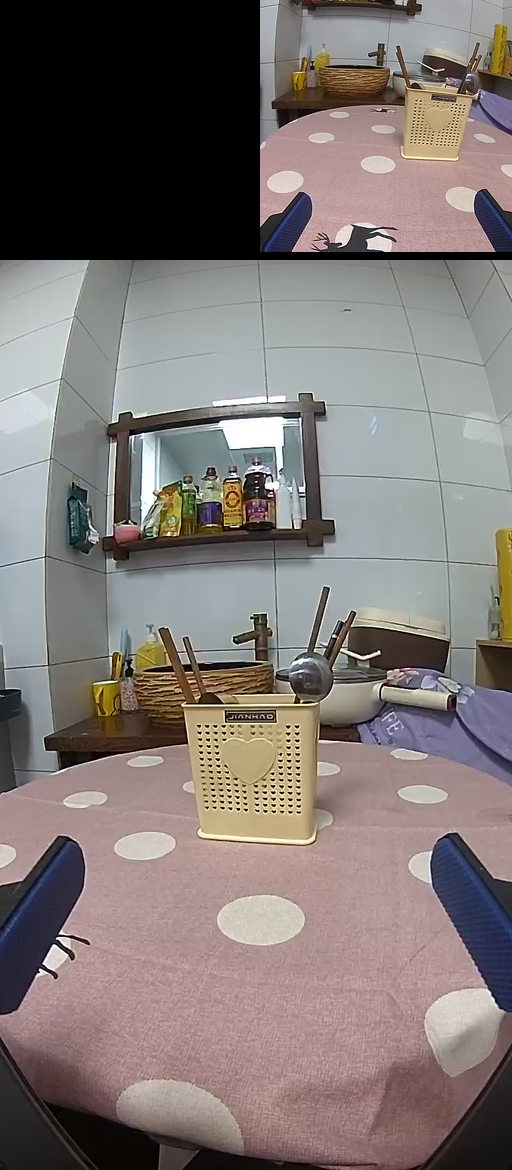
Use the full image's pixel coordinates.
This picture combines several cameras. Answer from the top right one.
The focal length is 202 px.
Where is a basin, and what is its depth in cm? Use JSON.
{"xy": [354, 80], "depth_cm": 88.9}
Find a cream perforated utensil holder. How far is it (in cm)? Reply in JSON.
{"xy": [435, 125], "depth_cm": 41.4}
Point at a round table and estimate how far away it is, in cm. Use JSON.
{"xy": [335, 183], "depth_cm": 33.8}
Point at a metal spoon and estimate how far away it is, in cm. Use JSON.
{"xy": [470, 84], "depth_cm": 39.3}
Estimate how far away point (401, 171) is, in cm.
39.5
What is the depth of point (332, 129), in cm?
56.9
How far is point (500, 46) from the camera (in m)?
1.165
